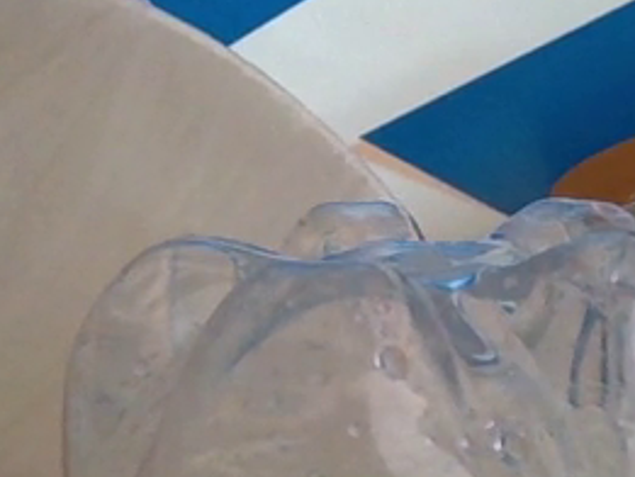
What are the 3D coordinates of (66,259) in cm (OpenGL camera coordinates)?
(-6.5, -0.6, -25.9)

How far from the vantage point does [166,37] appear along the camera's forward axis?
0.652 feet

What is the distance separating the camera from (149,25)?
0.194m

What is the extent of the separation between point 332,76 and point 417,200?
17.8cm

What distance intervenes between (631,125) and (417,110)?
15.2 centimetres

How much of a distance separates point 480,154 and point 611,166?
108mm

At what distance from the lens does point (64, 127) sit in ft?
0.708

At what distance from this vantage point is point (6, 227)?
0.802 ft

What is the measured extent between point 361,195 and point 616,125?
0.420 m

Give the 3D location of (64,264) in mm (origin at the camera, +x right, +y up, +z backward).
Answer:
(-66, -7, -260)

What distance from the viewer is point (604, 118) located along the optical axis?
0.597 metres

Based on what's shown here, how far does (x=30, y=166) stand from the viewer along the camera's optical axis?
225mm

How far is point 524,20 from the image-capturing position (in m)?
0.495

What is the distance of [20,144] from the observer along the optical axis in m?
0.217

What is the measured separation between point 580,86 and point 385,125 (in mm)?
118

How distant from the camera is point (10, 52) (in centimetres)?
18.8

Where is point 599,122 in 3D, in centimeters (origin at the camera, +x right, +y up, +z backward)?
(18.2, 7.4, -60.3)
